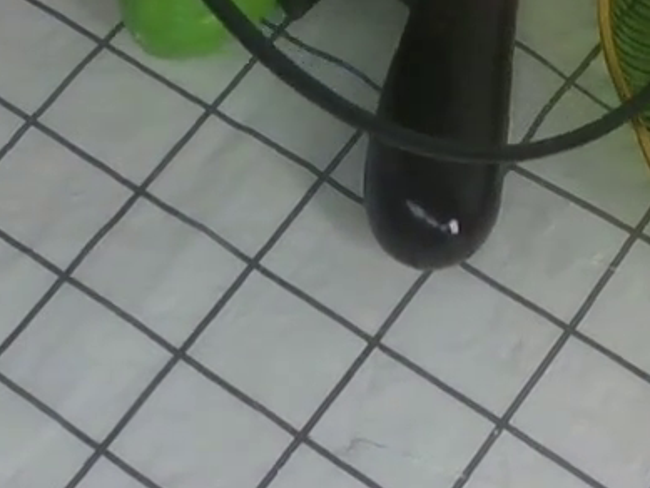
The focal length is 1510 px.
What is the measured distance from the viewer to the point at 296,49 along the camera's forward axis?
537 millimetres

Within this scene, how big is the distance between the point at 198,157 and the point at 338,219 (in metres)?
0.05

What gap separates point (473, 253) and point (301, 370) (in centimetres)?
6.5

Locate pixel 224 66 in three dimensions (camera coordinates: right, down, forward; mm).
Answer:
(-35, -63, 535)

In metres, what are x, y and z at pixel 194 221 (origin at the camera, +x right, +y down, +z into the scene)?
(-0.044, -0.008, 0.504)

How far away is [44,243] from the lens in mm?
501

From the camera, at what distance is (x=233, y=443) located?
1.527 feet

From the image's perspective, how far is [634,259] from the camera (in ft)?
1.62

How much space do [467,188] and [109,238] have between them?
0.12 meters

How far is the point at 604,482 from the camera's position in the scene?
1.507 feet

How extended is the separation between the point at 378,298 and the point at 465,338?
31 millimetres

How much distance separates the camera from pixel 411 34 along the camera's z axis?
50.2 centimetres

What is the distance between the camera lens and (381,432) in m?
0.47

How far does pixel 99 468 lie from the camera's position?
0.46m

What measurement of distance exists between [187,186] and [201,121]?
2.7 cm

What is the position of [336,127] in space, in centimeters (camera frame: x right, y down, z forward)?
(0.4, -4.0, 52.2)

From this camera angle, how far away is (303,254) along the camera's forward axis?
0.50m

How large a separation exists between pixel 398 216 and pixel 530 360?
6.2cm
